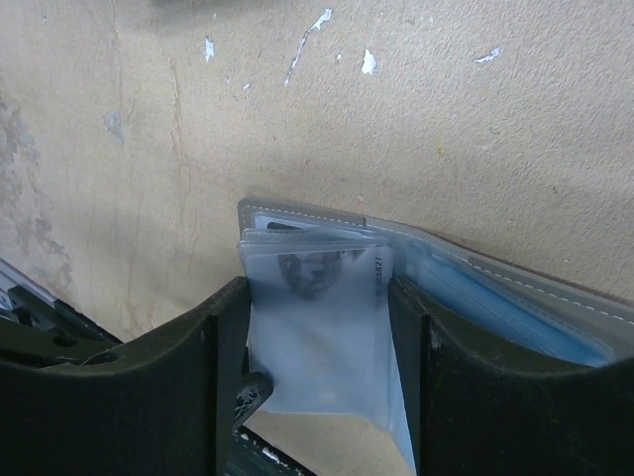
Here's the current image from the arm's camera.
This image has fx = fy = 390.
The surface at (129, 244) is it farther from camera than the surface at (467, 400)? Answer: Yes
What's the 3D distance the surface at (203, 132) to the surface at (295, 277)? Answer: 8.3 centimeters
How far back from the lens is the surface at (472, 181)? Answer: 12.3 centimeters
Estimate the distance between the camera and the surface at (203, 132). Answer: 17.6 centimeters
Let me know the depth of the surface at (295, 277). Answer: 14.5 centimeters
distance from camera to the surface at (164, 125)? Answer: 18.7 centimeters
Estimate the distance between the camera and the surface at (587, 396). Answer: 4.3 centimeters
